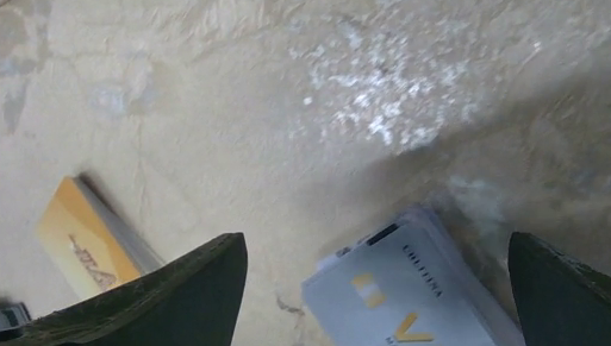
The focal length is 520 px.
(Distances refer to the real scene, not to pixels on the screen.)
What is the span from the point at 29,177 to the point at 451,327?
0.775 ft

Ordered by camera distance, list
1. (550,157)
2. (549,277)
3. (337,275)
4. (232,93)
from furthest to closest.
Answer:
(232,93)
(337,275)
(550,157)
(549,277)

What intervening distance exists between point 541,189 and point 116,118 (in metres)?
0.178

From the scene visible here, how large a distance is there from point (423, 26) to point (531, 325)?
0.085 m

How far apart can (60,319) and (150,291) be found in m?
0.015

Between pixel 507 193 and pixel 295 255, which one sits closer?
pixel 507 193

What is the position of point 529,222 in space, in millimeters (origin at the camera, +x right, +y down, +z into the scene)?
(64, 14, 141)

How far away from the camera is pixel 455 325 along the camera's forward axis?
0.148m

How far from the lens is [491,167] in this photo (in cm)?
14.3

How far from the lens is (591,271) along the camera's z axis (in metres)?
0.102

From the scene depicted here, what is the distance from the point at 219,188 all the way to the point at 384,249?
8.1 centimetres

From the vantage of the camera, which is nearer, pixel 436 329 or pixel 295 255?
pixel 436 329

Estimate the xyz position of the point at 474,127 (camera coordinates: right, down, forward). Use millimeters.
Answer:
(48, -13, 143)

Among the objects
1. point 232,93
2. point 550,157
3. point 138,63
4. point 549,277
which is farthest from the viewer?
point 138,63

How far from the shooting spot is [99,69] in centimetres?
23.1

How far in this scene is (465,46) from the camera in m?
0.137

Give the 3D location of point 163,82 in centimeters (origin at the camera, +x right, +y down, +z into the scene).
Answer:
(-5.4, -3.6, 21.1)

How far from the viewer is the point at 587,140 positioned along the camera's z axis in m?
0.126

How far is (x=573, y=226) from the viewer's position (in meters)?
0.134

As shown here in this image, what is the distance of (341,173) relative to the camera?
0.572 feet

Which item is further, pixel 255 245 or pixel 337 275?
pixel 255 245

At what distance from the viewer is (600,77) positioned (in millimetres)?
119
